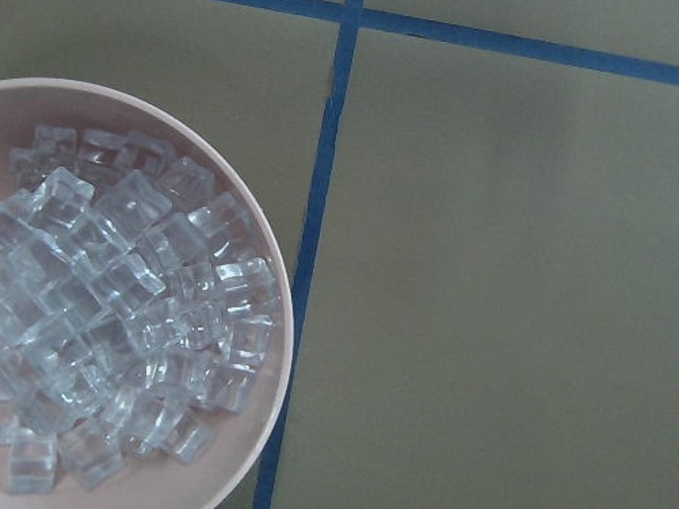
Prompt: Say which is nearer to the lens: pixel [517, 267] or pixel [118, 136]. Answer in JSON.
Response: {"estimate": "pixel [118, 136]"}

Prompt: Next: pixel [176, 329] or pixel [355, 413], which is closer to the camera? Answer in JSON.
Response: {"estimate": "pixel [176, 329]"}

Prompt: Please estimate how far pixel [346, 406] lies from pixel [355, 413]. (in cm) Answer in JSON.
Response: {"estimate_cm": 0.7}

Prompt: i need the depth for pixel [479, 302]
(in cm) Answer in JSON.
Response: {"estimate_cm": 35.0}

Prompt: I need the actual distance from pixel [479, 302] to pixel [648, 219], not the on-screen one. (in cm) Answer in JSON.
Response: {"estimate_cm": 10.3}

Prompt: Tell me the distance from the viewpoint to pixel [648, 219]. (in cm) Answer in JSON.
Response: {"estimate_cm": 34.7}

